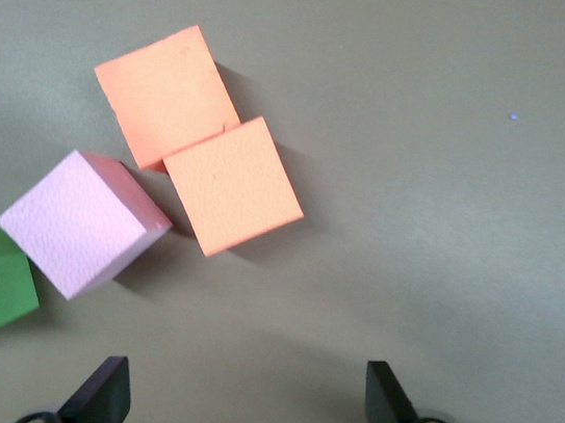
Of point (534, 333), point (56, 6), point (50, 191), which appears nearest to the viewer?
point (50, 191)

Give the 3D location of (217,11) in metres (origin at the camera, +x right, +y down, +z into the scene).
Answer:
(-0.044, -0.136, 0.279)

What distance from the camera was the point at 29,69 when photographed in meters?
0.275

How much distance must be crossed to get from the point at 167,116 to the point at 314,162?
109 mm

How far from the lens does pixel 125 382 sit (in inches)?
5.67

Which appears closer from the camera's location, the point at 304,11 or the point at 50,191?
the point at 50,191

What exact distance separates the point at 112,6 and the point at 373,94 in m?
0.188

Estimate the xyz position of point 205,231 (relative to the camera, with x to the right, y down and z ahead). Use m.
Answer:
(-0.043, 0.011, 0.222)

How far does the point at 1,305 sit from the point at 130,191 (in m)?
0.107

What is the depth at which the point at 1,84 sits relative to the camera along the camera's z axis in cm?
27.4

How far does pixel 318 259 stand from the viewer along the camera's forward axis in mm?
288

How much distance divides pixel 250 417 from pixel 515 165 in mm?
266

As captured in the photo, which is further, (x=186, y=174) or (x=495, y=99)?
(x=495, y=99)

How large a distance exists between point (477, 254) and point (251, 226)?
175mm

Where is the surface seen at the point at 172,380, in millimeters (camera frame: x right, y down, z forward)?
(-80, 124, 286)

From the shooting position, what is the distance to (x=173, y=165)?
220 mm

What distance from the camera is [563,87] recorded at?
0.292m

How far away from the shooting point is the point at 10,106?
0.275 m

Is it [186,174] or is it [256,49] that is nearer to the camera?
[186,174]

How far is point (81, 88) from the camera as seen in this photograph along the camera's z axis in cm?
27.7

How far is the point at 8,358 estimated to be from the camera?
0.281 m

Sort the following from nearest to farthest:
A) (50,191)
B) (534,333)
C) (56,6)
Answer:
(50,191), (56,6), (534,333)

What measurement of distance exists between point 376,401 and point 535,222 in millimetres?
229
